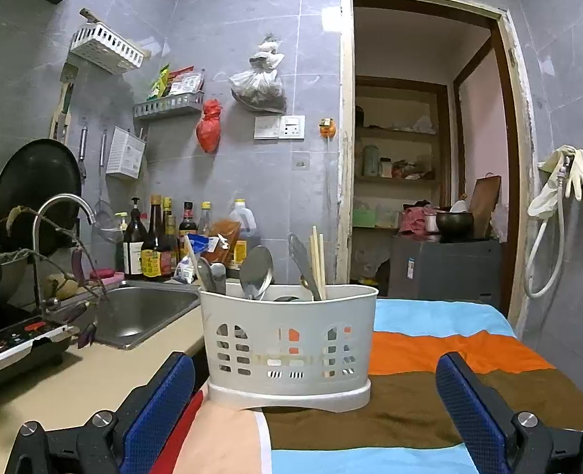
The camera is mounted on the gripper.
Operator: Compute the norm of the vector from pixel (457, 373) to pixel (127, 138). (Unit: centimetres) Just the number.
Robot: 105.4
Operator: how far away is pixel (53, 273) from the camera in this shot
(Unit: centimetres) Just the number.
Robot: 64.3
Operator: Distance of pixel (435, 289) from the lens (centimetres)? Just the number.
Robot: 128.0
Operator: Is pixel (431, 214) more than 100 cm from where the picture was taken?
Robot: yes
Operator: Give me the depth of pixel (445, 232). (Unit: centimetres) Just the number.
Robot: 145.8
